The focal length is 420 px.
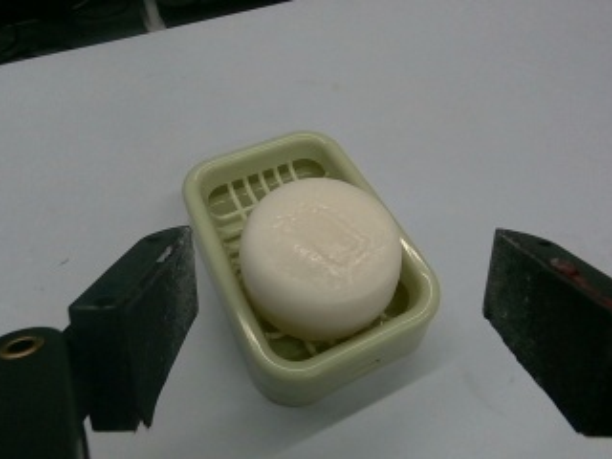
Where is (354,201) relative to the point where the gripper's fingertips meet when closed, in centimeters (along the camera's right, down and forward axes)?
(1.2, -1.9, 5.9)

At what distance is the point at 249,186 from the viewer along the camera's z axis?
0.22m

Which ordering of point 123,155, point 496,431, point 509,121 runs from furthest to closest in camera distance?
point 509,121
point 123,155
point 496,431

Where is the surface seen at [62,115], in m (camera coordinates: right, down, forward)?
(-0.160, -0.075, 0.269)

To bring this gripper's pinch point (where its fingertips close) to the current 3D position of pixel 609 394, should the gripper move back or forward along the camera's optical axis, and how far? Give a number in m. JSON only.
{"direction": "back", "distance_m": 0.047}

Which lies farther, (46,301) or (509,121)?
(509,121)

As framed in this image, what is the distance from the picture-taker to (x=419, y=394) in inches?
7.10

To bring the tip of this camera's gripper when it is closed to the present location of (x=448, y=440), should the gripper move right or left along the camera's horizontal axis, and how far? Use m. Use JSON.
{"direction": "right", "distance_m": 0.051}

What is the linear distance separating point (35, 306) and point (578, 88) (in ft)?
1.24

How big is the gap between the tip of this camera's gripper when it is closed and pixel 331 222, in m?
0.05

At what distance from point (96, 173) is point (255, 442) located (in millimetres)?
176

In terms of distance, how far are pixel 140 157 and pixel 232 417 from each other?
0.16 meters

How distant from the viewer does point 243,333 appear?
0.530 ft

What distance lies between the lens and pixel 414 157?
26.0cm

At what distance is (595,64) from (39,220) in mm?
408

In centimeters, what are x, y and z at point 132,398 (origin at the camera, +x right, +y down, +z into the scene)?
(-2.8, 2.8, 6.7)

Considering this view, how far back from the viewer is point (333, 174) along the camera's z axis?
0.22m

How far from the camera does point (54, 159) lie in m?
0.25

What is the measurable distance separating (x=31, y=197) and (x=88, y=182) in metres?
0.03

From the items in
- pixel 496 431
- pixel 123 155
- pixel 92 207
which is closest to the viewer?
pixel 496 431

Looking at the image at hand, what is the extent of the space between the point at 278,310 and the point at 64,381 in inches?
4.13

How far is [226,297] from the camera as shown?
16.9cm

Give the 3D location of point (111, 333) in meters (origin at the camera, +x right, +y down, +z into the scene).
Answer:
(-0.030, 0.016, 0.064)

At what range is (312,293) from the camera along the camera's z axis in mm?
152

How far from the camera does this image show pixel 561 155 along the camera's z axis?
0.877ft

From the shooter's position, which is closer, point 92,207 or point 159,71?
point 92,207

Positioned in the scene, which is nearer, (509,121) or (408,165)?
(408,165)
